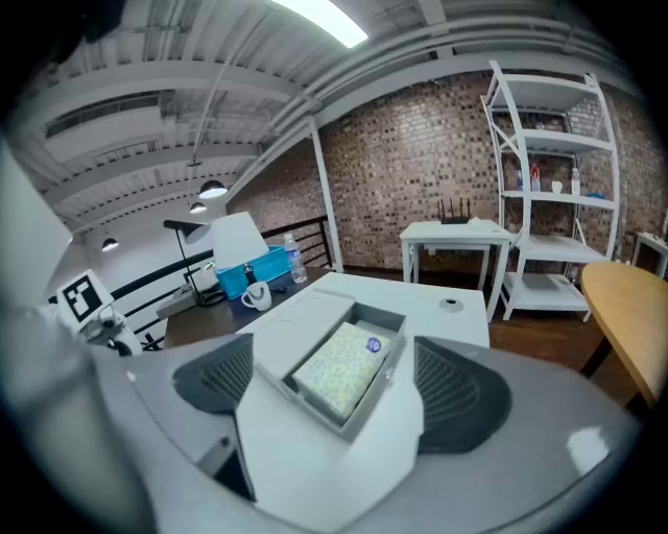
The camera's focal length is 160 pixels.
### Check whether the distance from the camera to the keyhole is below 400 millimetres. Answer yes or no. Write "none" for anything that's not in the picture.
none

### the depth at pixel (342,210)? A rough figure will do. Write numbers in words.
two thousand four hundred seven millimetres

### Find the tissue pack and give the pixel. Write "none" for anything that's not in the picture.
(341,368)

